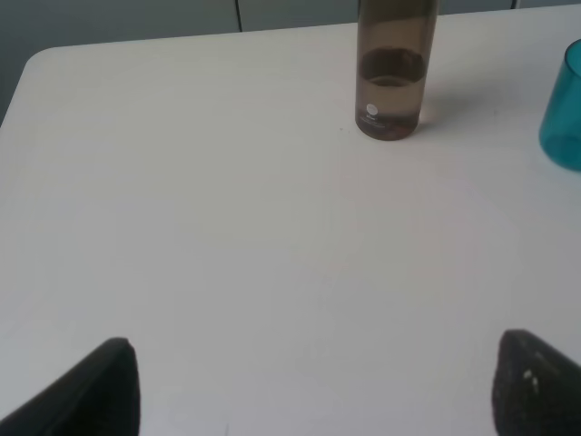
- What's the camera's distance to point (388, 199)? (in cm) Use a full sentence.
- Relative to the camera, point (388, 199) sits at a depth of 46.1 cm.
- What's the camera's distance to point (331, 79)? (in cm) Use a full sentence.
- Relative to the camera, point (331, 79) sits at a depth of 56.8 cm.
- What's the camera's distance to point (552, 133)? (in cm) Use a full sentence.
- Relative to the camera, point (552, 133) sits at a depth of 47.0 cm.
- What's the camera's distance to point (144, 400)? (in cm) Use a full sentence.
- Relative to the camera, point (144, 400) sits at a depth of 35.8 cm.
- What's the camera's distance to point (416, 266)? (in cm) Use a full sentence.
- Relative to the camera, point (416, 266) sits at a depth of 41.6 cm.
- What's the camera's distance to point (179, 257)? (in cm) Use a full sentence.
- Relative to the camera, point (179, 257) sits at a depth of 43.1 cm.
